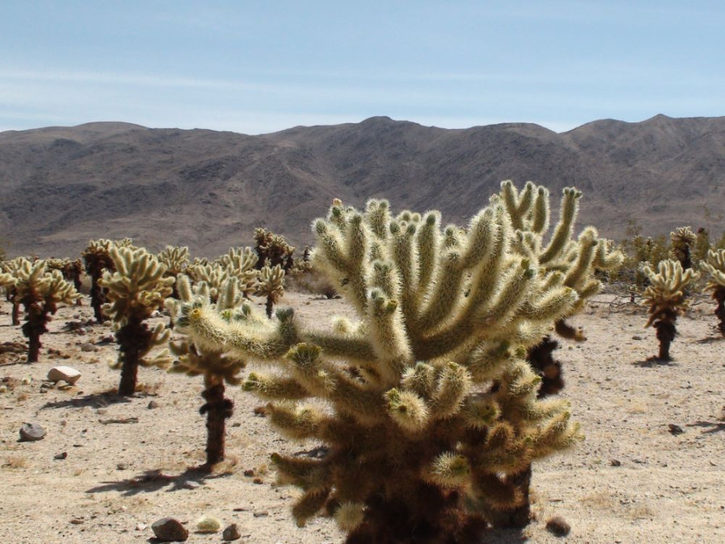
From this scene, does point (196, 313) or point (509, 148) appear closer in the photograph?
point (196, 313)

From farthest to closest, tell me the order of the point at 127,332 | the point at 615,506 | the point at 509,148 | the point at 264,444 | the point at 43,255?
the point at 509,148, the point at 43,255, the point at 127,332, the point at 264,444, the point at 615,506

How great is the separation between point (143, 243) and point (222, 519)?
54172 millimetres

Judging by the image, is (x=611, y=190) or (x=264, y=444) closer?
(x=264, y=444)

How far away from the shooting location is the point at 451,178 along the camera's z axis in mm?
73375

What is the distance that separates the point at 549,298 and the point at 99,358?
1222 centimetres

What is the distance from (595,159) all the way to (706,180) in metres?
12.8

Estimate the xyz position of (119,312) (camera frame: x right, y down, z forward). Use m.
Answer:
(-4.12, 0.68, 10.82)

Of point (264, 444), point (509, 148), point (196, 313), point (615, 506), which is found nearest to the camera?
point (196, 313)

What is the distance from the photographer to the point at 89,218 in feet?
224

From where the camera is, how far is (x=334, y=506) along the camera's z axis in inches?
153

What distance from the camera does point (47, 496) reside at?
6.44 metres

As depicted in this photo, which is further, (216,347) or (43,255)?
(43,255)

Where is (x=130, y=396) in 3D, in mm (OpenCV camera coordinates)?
(-4045, 2159, 11102)

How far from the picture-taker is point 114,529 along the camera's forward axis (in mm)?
5660

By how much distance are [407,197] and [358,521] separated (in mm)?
70567

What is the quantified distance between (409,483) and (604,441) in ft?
17.4

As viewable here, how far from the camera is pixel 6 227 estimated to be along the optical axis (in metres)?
68.6

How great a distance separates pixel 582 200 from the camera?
62344 mm

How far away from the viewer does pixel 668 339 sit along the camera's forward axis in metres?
13.1

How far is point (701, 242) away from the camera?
2511cm

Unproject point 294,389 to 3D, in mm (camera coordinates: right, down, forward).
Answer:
(-416, 719, 3900)

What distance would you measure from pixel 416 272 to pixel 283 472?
1.51m
